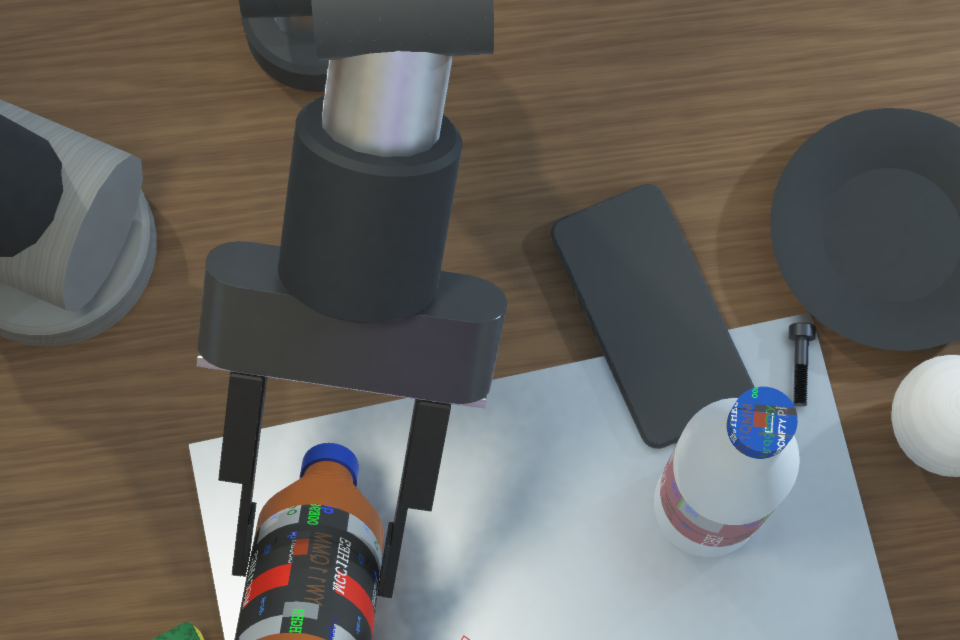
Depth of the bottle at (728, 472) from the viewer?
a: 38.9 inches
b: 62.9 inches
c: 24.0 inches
a
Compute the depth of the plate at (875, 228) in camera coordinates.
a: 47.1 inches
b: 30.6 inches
a
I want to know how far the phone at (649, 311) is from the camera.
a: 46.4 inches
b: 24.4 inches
a
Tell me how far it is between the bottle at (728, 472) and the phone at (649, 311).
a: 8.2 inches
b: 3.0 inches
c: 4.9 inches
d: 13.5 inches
a
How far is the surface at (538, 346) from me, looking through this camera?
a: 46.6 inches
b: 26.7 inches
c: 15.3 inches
a
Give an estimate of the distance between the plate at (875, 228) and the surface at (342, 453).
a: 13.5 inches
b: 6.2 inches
a
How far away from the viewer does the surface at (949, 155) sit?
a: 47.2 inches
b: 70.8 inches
a
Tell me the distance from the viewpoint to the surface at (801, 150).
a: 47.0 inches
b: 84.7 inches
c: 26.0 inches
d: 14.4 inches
a
